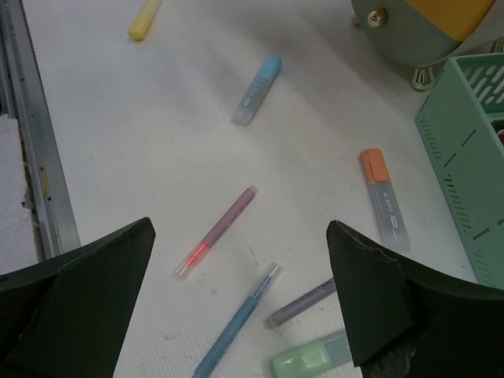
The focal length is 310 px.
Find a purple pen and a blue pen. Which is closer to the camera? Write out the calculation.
Purple pen: pixel (186, 267), depth ≈ 30.0 cm
Blue pen: pixel (268, 71), depth ≈ 40.7 cm
Comparison: 30.0 < 40.7
Closer: purple pen
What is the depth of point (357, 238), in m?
0.119
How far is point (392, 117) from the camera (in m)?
0.377
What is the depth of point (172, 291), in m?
0.292
